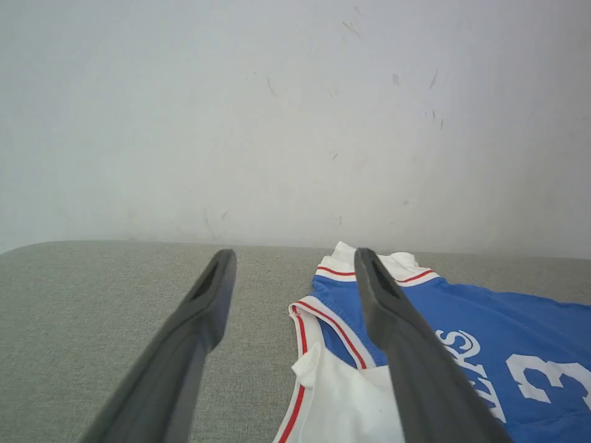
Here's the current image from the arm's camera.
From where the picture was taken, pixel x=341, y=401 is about 23 centimetres away.
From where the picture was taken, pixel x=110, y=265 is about 41 centimetres away.
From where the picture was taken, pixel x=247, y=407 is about 23 centimetres away.
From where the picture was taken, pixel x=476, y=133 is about 53 centimetres away.
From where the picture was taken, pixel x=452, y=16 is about 45 centimetres away.
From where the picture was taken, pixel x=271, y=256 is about 46 centimetres away.
